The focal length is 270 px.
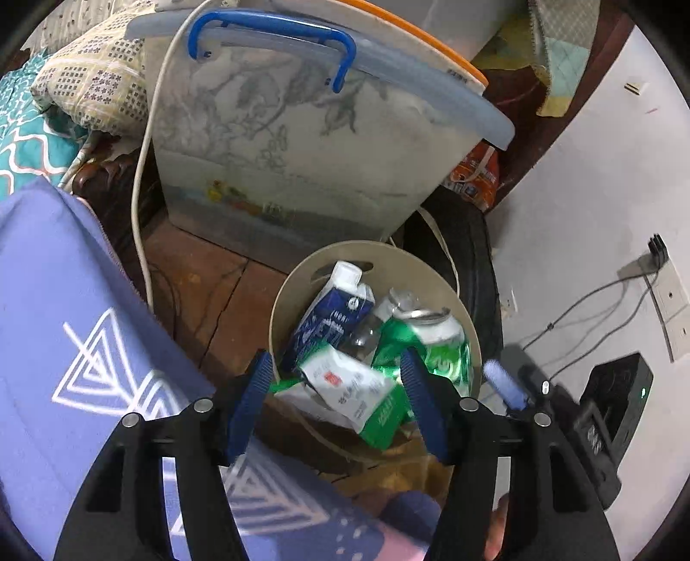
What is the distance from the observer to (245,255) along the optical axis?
459 millimetres

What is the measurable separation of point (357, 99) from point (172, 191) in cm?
32.2

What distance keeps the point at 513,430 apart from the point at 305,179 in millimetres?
294

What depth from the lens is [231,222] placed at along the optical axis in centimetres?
37.7

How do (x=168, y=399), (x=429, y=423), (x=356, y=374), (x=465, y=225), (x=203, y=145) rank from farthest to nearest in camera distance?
1. (x=465, y=225)
2. (x=203, y=145)
3. (x=356, y=374)
4. (x=168, y=399)
5. (x=429, y=423)

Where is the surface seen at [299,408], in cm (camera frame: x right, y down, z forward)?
(-2.8, 8.4, 17.4)

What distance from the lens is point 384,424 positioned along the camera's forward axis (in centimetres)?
17.3

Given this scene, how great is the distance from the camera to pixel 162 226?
43.2 cm

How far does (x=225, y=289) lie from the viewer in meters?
0.425

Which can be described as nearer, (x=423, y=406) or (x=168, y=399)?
(x=423, y=406)

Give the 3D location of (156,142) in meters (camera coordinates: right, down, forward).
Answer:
(-0.263, -0.213, 0.268)

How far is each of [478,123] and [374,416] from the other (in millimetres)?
270

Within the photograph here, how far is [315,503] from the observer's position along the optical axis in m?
0.120

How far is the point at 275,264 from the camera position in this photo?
1.495 feet

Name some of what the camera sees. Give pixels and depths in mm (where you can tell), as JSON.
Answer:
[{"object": "beige round bin", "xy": [297, 281], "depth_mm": 234}, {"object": "white-and-green carton", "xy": [358, 389], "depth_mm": 187}, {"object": "white cord", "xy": [134, 194]}, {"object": "dark blue carton", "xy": [332, 315], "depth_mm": 247}, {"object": "crushed green can", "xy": [435, 345], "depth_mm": 219}, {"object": "clear bottle", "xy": [390, 308]}]

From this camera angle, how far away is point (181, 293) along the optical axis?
391mm

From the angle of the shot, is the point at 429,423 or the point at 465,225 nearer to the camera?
the point at 429,423

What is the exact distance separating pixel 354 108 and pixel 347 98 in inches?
0.46
